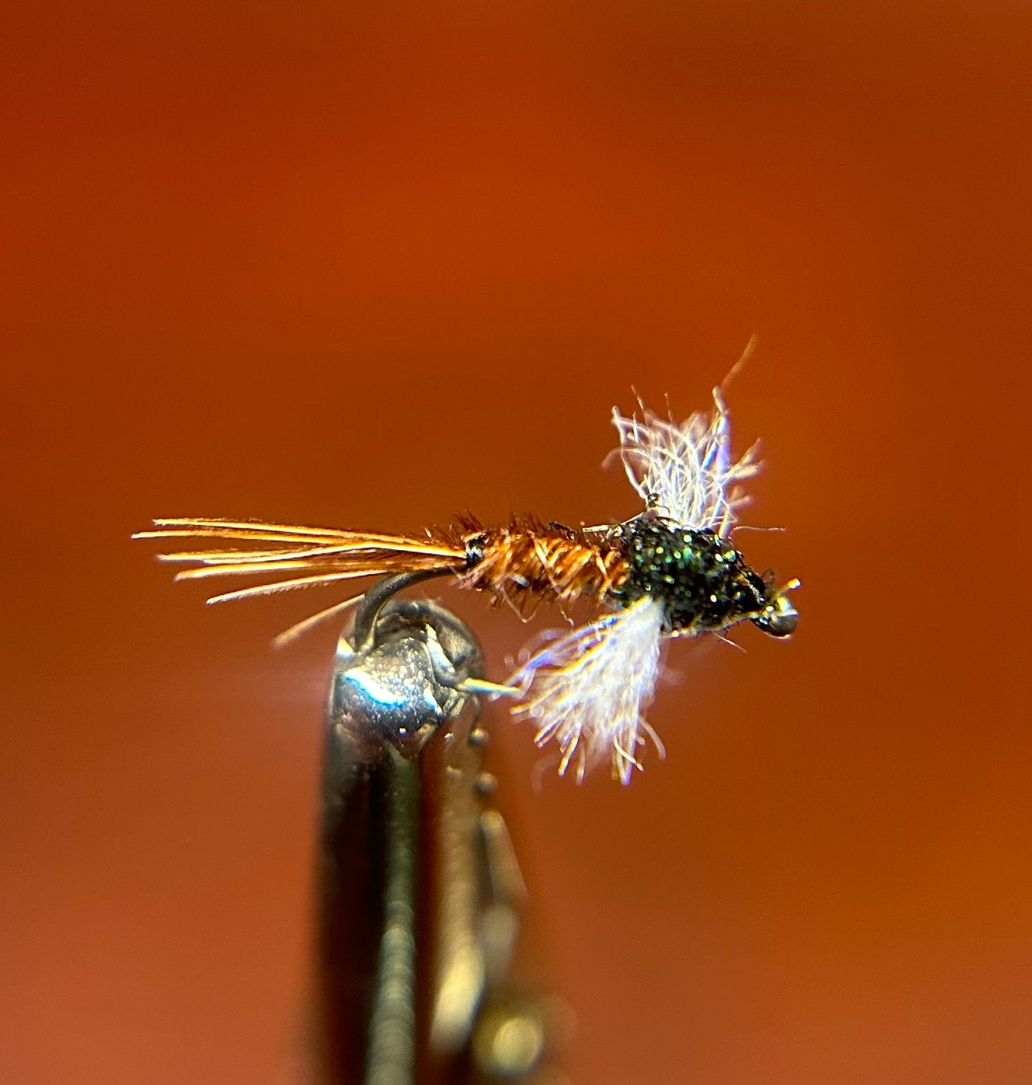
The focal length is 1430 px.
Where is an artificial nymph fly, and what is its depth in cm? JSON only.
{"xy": [558, 568], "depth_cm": 2.6}
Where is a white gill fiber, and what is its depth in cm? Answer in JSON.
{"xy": [595, 689], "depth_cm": 2.7}
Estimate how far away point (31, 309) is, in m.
0.03
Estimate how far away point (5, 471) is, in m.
0.03
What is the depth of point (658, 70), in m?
0.04
